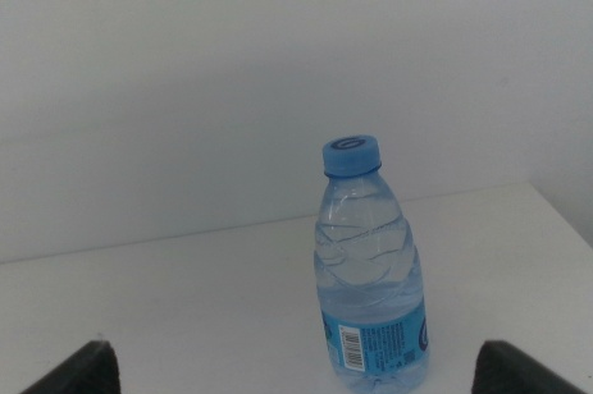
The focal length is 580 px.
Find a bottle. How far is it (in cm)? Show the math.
Location: (365, 255)
Opposite edges: (316, 273), (418, 260)
Size in the image = √((418 - 316)² + (273 - 260)²) = 103 px
Actual size ≈ 6.0 cm
Depth = focal length · actual size / size in the image = 580 · 6.0 / 103 = 33.8 cm
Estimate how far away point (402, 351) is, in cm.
34.8
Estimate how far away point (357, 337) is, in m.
0.343
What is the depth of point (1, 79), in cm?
60.5
